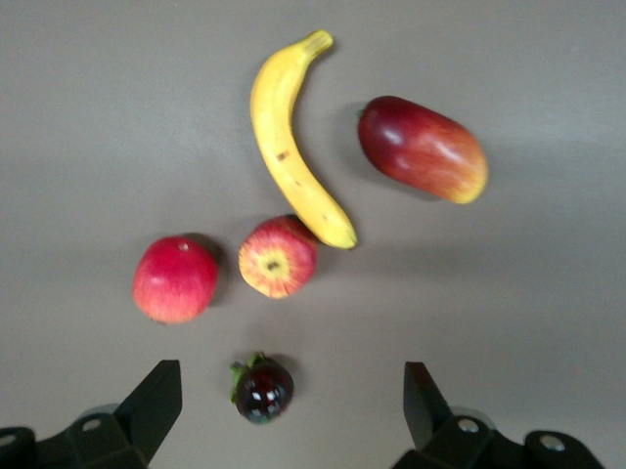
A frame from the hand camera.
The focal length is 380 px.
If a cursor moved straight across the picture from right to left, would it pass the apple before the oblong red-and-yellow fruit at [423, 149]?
No.
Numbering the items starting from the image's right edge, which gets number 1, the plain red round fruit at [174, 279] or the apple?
The apple.
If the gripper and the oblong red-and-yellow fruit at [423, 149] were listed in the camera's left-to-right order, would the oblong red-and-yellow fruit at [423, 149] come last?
Yes.
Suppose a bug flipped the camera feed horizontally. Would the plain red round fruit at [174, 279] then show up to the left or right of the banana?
Right.
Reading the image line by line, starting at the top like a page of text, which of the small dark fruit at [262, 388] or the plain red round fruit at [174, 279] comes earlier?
The plain red round fruit.
